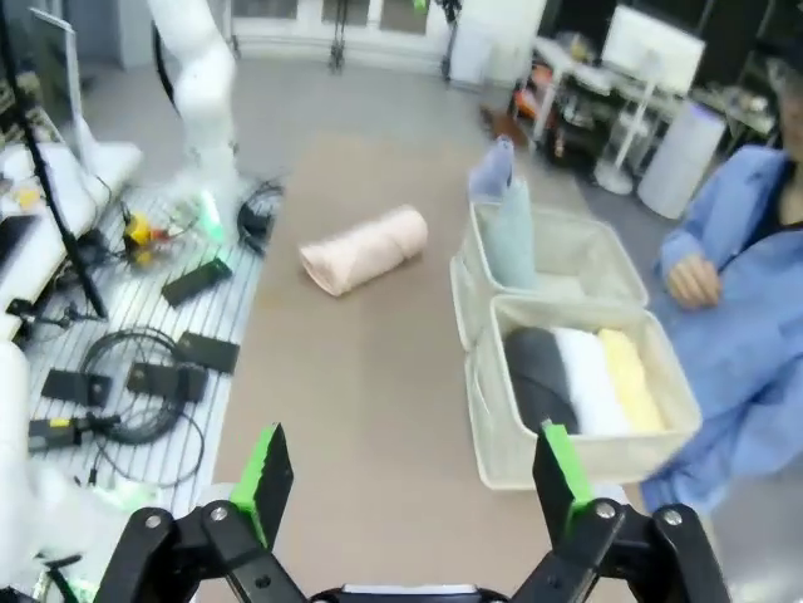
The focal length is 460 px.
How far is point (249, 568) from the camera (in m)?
0.076
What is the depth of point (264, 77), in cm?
347.0
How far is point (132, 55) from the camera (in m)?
3.402
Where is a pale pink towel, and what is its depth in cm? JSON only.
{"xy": [369, 250], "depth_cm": 73.3}
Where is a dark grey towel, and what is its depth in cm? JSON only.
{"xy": [536, 367], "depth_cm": 61.4}
